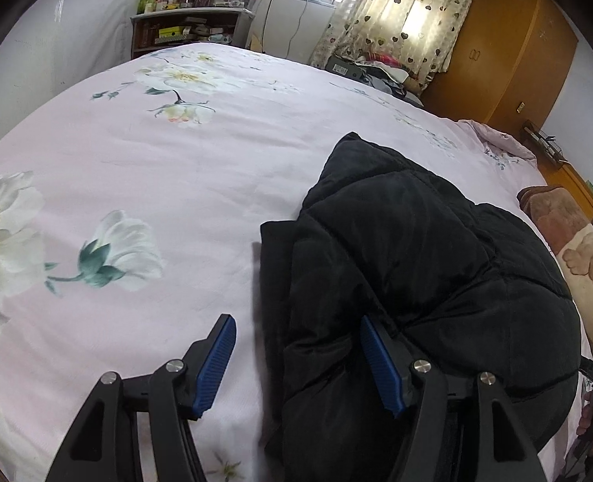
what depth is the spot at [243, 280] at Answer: around 0.149 metres
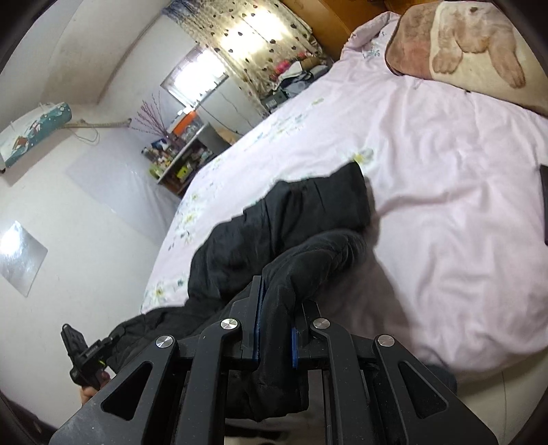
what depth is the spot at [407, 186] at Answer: around 0.308 metres
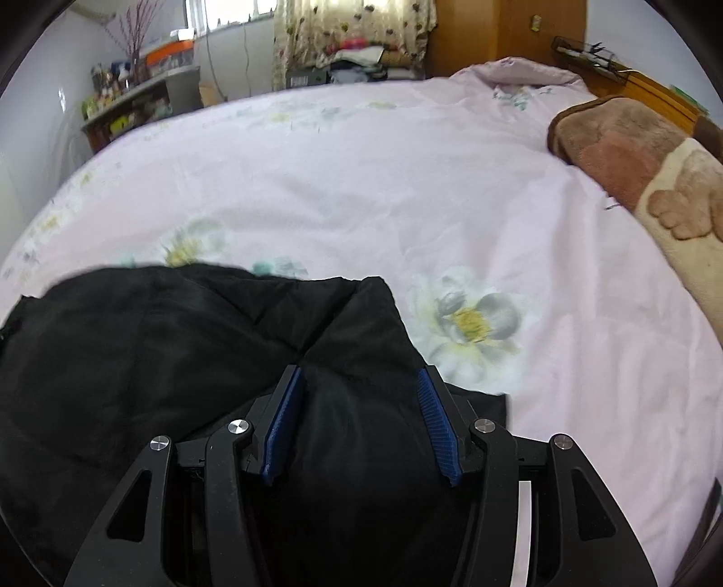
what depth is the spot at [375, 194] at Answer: around 0.271 metres
